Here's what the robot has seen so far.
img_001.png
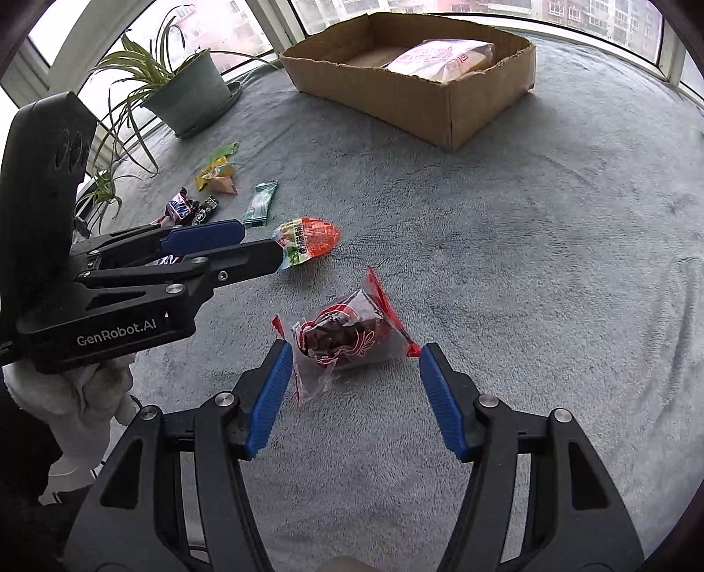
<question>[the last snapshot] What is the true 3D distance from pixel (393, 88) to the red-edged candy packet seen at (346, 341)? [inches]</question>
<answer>7 in</answer>
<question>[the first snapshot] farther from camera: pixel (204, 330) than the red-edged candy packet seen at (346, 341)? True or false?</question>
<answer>true</answer>
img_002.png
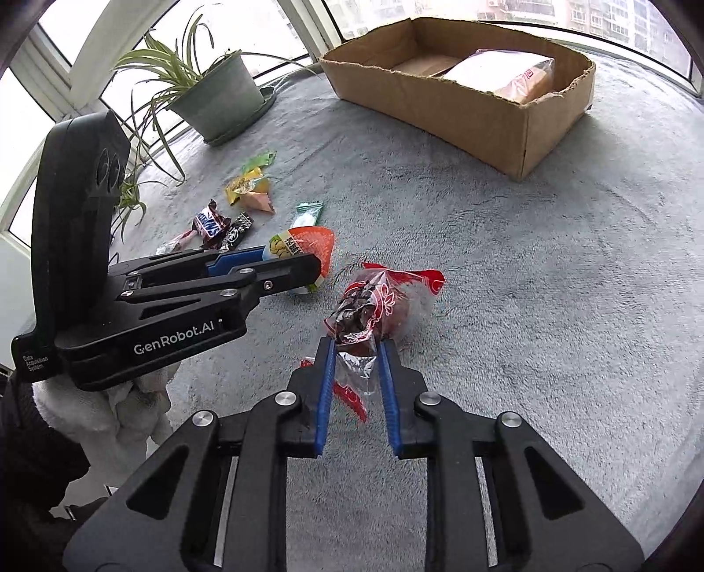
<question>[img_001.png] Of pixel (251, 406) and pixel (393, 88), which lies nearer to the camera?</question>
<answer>pixel (251, 406)</answer>
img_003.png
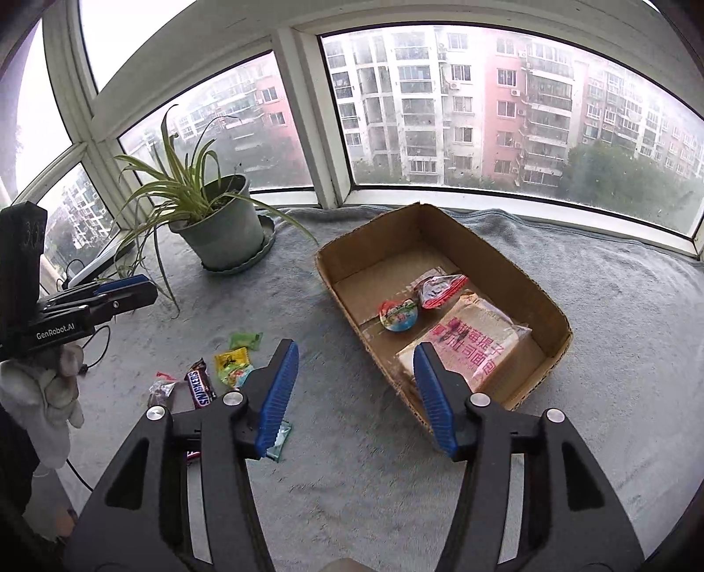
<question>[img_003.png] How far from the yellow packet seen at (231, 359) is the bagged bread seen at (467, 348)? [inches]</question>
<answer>11 in</answer>
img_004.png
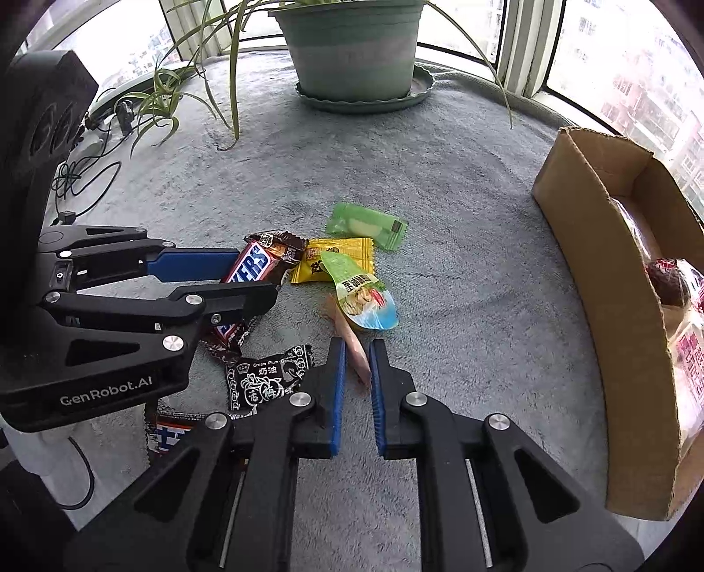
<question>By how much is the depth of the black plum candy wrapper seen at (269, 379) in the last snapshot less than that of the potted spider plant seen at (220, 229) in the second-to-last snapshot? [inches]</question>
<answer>9 in</answer>
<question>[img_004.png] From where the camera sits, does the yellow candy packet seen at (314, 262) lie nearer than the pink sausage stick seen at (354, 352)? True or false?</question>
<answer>false</answer>
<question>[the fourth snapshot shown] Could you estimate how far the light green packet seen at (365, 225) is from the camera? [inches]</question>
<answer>6 in</answer>
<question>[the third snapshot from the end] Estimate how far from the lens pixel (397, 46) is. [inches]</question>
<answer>10 in</answer>
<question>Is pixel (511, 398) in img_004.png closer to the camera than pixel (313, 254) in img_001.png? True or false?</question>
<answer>true</answer>
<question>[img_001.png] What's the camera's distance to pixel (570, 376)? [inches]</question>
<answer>4 in</answer>
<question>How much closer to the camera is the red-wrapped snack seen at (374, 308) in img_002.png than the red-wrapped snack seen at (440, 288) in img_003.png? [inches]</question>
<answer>5 in</answer>
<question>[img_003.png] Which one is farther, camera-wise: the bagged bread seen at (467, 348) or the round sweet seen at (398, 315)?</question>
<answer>the round sweet</answer>
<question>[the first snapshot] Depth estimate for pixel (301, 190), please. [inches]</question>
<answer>8 in</answer>
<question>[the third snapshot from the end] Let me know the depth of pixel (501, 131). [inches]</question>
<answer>5 in</answer>
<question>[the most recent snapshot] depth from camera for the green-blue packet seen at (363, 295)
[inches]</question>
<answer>5 in</answer>
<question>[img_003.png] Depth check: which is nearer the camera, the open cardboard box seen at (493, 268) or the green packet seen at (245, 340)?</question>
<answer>the open cardboard box</answer>
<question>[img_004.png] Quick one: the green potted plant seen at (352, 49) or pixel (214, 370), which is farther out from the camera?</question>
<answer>the green potted plant seen at (352, 49)</answer>
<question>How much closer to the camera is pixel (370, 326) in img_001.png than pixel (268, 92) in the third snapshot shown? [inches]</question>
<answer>10 in</answer>
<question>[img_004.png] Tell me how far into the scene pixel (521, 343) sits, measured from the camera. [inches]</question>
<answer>5 in</answer>
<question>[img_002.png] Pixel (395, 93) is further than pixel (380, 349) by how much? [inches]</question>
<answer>3 in</answer>
